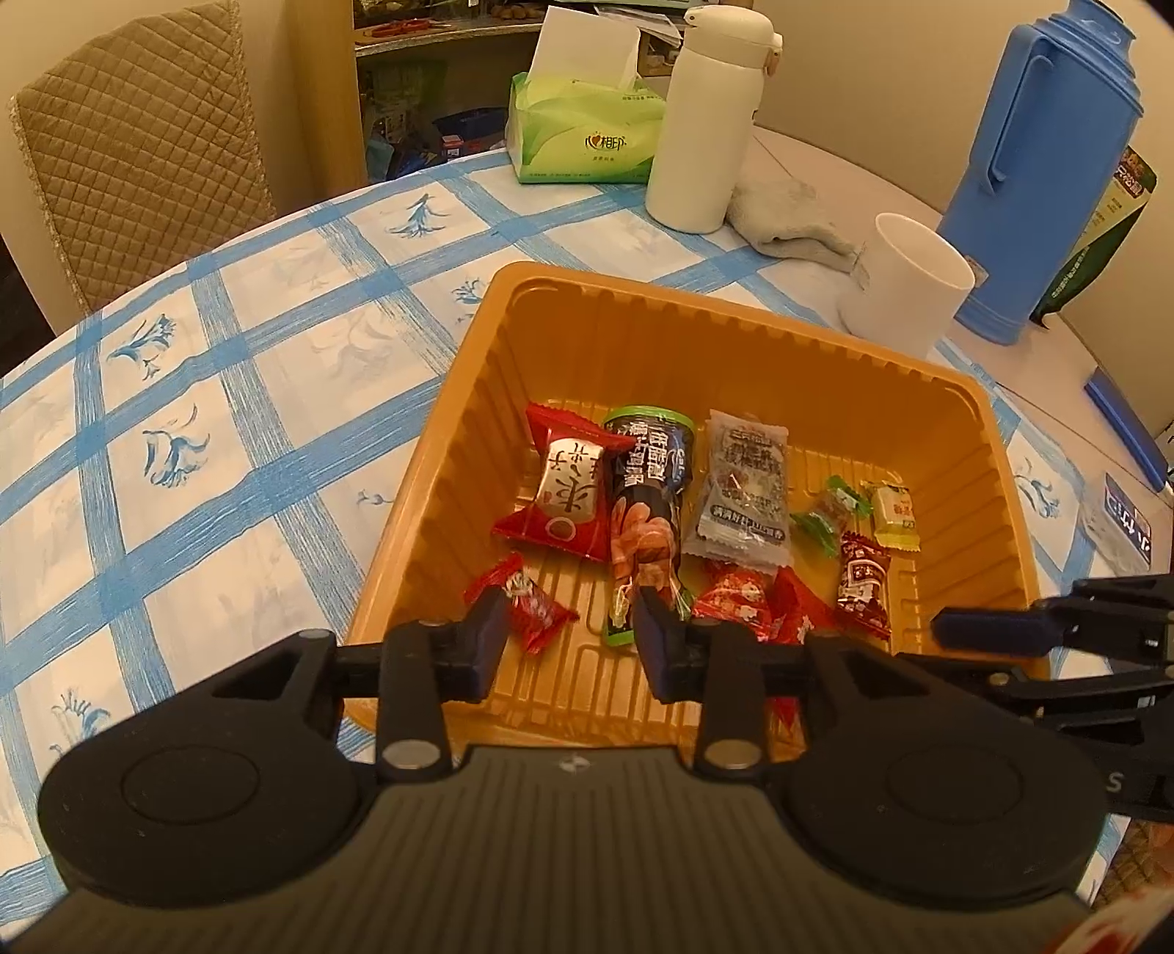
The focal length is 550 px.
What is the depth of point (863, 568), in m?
0.23
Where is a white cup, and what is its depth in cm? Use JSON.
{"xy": [910, 279], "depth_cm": 28.4}
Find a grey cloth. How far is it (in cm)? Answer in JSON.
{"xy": [776, 213], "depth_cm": 39.0}
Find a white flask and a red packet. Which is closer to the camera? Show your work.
White flask: at (731, 48), depth ~ 27.8 cm
Red packet: at (569, 511), depth ~ 22.7 cm
Compare the depths: 22.7 < 27.8
Closer to the camera: red packet
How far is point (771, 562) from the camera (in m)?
0.22
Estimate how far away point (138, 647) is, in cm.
18.7
